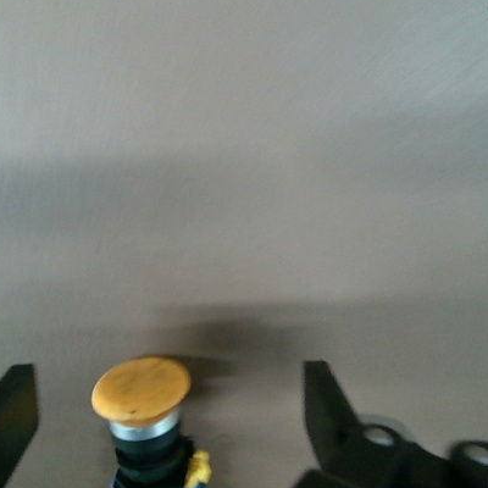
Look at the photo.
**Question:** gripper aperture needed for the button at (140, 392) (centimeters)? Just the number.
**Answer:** 3.8

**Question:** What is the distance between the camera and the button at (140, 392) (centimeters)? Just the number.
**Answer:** 18.2

